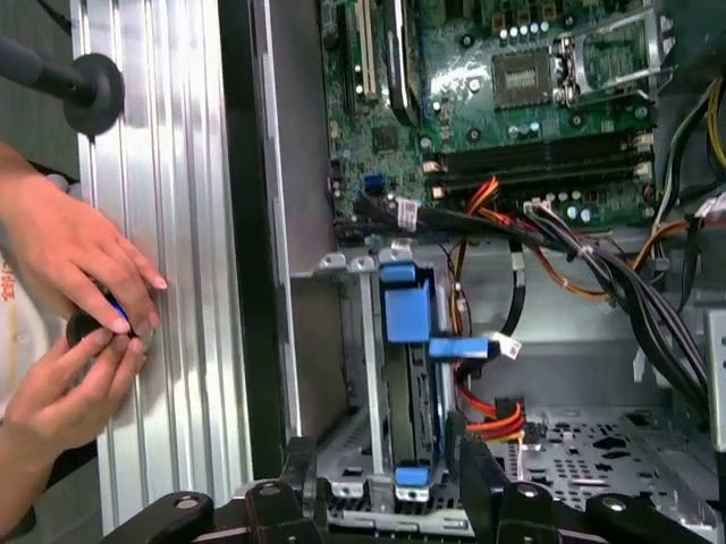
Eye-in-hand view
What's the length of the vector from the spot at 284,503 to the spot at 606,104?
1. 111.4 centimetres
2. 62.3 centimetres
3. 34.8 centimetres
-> 3. 34.8 centimetres
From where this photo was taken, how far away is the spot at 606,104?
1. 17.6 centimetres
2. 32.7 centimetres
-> 2. 32.7 centimetres
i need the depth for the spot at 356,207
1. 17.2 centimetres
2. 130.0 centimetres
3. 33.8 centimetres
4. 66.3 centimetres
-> 3. 33.8 centimetres
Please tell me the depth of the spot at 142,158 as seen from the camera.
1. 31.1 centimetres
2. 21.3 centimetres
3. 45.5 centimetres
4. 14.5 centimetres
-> 3. 45.5 centimetres
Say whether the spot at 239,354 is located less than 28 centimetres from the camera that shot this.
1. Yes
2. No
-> 2. No
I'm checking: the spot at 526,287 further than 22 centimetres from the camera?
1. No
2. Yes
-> 2. Yes
